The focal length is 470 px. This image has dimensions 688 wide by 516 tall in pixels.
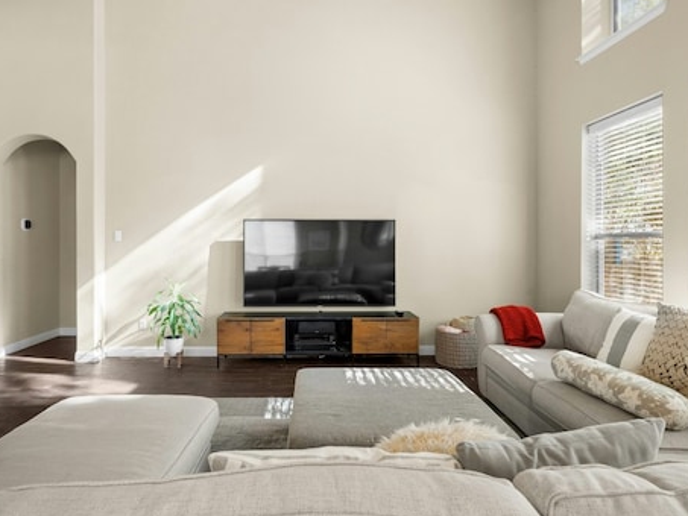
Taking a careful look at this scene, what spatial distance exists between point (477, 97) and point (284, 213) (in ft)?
7.81

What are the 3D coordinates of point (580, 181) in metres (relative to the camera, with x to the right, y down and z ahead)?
(2.11, -0.69, 4.33)

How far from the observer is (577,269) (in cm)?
435

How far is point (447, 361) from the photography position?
15.1 ft

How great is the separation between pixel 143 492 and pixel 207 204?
4587 mm

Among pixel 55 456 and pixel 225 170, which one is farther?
pixel 225 170

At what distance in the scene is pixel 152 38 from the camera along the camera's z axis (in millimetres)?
4824

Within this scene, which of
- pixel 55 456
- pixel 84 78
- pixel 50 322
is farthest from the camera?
pixel 50 322

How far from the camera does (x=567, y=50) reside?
4.50 m

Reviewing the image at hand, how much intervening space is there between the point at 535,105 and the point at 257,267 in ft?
11.1

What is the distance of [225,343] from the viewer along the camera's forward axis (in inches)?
178

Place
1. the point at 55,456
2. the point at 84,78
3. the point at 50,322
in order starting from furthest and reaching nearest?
1. the point at 50,322
2. the point at 84,78
3. the point at 55,456

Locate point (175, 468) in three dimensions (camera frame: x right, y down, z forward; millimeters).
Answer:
(-502, 624, 1384)

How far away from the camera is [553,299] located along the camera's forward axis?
188 inches

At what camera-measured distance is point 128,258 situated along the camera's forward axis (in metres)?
4.84

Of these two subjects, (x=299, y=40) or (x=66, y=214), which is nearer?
(x=299, y=40)

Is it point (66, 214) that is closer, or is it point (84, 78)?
point (84, 78)

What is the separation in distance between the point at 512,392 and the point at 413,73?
137 inches

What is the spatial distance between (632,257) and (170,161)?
4312 millimetres

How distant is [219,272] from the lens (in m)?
4.90

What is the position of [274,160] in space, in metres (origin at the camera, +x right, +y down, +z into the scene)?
(-0.74, -1.03, 4.92)

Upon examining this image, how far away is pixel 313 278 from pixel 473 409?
114 inches

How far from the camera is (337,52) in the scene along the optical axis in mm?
4968
